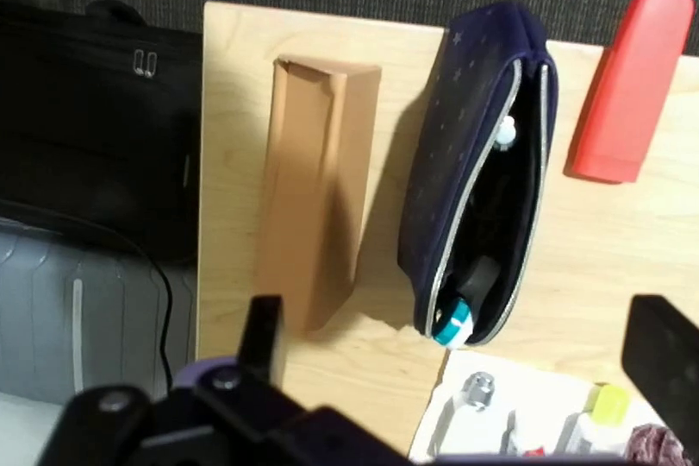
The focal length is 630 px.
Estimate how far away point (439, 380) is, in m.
0.485
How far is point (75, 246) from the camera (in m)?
1.098
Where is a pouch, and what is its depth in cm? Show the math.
Position in the image: (440, 169)
Edges: (448, 321), (513, 2)
Size in the image = sqrt((513 - 448)**2 + (321 - 2)**2) = 326 px
Real size ~ 18.0 cm
Distance from the camera = focal length * real size / size in the image = 630 * 18.0 / 326 = 34.8 cm
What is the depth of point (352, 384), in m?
0.491
